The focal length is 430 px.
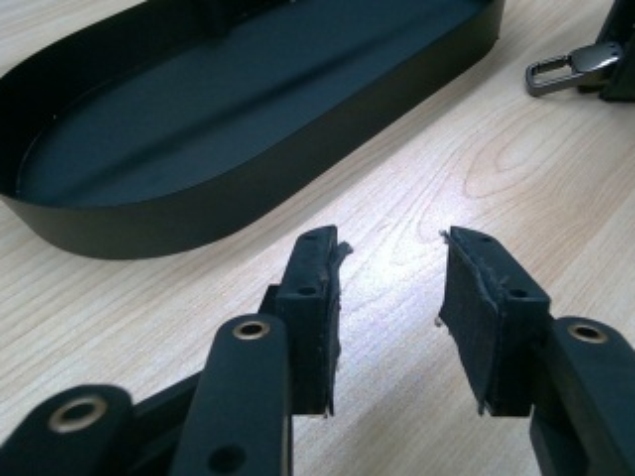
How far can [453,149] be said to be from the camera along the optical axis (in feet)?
0.62

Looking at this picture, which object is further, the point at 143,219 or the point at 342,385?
the point at 143,219

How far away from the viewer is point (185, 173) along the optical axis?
20.1 centimetres

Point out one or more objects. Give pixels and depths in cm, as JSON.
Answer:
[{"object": "black oval metal tray", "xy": [229, 213], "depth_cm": 16.8}]

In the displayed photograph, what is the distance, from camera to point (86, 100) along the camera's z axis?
24.7cm

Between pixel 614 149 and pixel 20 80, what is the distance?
0.28 metres

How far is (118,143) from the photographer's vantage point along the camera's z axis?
0.22m

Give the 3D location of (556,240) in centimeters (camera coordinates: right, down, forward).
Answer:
(8.9, 0.1, 15.3)

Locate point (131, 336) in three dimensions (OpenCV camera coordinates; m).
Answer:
(-0.064, 0.034, 0.154)

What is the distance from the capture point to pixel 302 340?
7.5 centimetres

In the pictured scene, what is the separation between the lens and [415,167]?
18.7 centimetres

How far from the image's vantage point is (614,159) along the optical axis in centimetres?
17.4

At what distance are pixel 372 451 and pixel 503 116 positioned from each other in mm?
162

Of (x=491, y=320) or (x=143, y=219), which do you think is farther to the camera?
(x=143, y=219)

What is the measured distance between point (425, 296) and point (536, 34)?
193 mm

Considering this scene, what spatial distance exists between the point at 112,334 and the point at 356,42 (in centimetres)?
20.4

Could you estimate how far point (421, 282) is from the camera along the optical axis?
15.1 centimetres

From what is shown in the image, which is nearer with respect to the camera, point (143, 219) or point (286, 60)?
point (143, 219)
